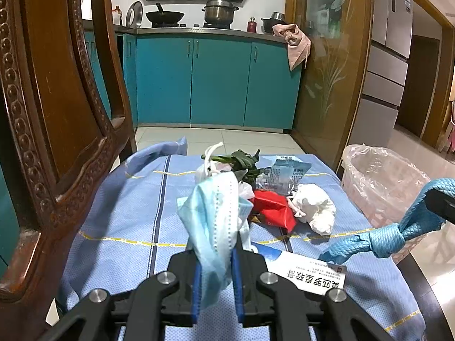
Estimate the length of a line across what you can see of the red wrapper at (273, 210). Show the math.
Physical size: about 4.1 cm
Opposite edges: (267, 224), (280, 195)
Apparent size = sqrt((280 - 267)^2 + (224 - 195)^2) = 32 px
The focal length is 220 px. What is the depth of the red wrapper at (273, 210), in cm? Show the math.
Distance from the camera = focal length * physical size / apparent size = 220 * 4.1 / 32 = 28.2 cm
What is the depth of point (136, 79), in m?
1.459
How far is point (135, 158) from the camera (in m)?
0.382
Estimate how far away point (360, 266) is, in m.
0.224
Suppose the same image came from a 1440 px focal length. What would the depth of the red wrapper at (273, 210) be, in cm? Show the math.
Distance from the camera = focal length * physical size / apparent size = 1440 * 4.1 / 32 = 184.5 cm
